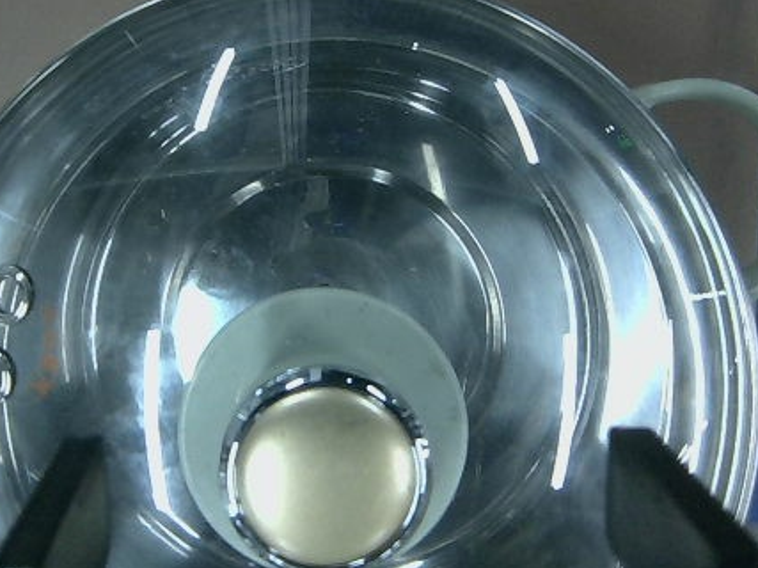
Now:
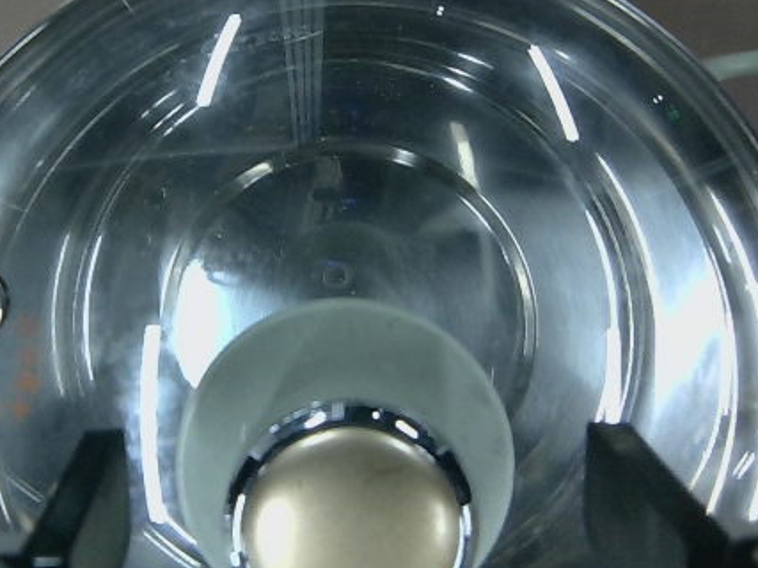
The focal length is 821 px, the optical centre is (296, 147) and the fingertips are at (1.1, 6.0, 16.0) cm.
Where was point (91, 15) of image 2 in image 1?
[104, 49]
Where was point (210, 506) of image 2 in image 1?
[207, 464]
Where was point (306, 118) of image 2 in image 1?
[293, 140]
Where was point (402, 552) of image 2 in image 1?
[368, 490]
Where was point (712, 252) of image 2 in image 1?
[651, 262]
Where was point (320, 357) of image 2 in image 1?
[300, 332]
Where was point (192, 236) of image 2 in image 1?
[191, 248]
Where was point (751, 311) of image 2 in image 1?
[687, 319]
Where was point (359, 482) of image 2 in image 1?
[331, 432]
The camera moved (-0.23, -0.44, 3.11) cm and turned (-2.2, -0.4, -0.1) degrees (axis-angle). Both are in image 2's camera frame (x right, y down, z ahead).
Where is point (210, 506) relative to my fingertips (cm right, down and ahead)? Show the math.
Match in image 1: (207, 464)
Lens distortion: small
With the camera's turn undone = (207, 464) rotated by (2.2, 0.4, 0.1) degrees = (213, 428)
Disparity in y = 428 − 506 = -78 px
Pixels from centre = 428 − 147 = 281 px
Depth = (focal length × move down − pixels from centre × move ahead) / disparity = (821 × (-0.44) − 281 × 3.11) / (-78) = (-361.24 − 873.91) / (-78) = -1235.15 / (-78) = 15.8 cm
Right of the camera = (x − centre x) × depth / focal length = (210 − 296) × 15.8 / 821 = -1.7 cm
Down from the camera = (y − centre y) × depth / focal length = (506 − 147) × 15.8 / 821 = 6.9 cm
From the fingertips = (right, down, depth) − fingertips = (-1.7, 6.9, 15.8) − (1.1, 6.0, 16.0) = (-2.8, 0.9, -0.2) cm
Would closing now pinch that exact spot? maybe
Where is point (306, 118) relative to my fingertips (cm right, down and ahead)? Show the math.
Match in image 1: (293, 140)
Lens distortion: small, but there's too little parallax to triangulate reliably
Estimated depth ≈ 26.6 cm
Right of the camera = (x − centre x) × depth / focal length = (306 − 296) × 26.6 / 821 = 0.3 cm
Down from the camera = (y − centre y) × depth / focal length = (118 − 147) × 26.6 / 821 = -0.9 cm
From the fingertips = (right, down, depth) − fingertips = (0.3, -0.9, 26.6) − (1.1, 6.0, 16.0) = (-0.8, -6.9, 10.6) cm
Would closing now pinch that exact spot? no
